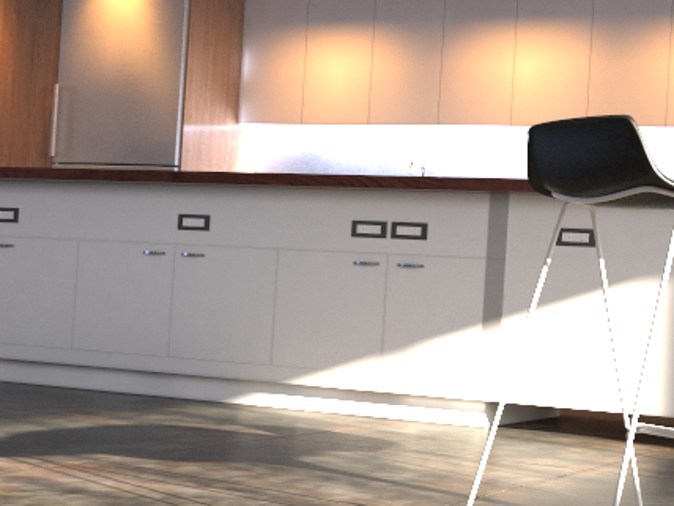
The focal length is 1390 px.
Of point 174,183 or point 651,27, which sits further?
point 651,27

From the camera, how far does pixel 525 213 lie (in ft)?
17.5

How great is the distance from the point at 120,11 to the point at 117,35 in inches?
5.8

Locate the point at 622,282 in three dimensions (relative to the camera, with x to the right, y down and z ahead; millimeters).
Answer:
(1057, 111, 5106)

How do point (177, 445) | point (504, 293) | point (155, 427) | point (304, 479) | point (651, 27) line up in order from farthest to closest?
1. point (651, 27)
2. point (504, 293)
3. point (155, 427)
4. point (177, 445)
5. point (304, 479)

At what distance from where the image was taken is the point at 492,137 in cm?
861

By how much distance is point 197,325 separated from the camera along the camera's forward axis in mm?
6078

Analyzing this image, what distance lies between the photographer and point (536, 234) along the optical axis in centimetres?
530

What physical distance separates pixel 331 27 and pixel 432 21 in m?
0.71

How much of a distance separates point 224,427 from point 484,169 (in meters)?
4.01

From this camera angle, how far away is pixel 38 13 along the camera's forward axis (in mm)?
9457

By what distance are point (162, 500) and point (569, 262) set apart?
2.37 metres

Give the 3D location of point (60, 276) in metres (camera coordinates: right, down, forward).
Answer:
(-1.20, 0.11, 6.47)

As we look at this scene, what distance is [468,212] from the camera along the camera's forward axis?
17.9ft

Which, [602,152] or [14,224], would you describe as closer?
[602,152]

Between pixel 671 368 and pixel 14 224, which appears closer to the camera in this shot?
pixel 671 368

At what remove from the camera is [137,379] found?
20.7ft

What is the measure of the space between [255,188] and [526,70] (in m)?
2.83

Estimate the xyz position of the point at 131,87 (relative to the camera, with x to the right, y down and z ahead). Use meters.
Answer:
(-1.24, -1.02, 8.96)

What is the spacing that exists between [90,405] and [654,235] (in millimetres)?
2274

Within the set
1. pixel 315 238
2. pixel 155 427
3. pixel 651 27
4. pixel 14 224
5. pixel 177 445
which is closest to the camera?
pixel 177 445

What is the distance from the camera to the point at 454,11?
27.9 ft

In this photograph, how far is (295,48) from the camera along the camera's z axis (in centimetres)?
909
